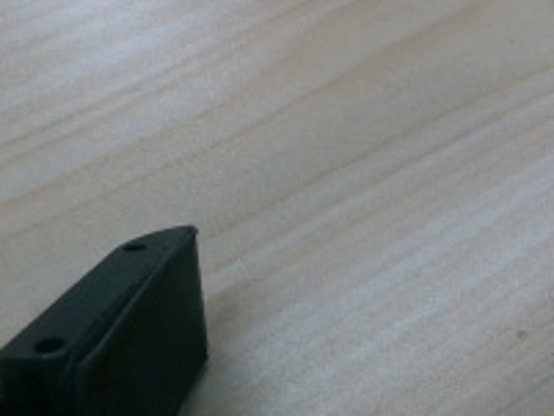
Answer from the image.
The estimated depth of the spot at pixel (221, 183) from the camera is 0.123 m.
The spot at pixel (117, 411) sits 0.070 m from the camera.
Seen from the camera, the spot at pixel (1, 326) lies at a depth of 0.116 m.
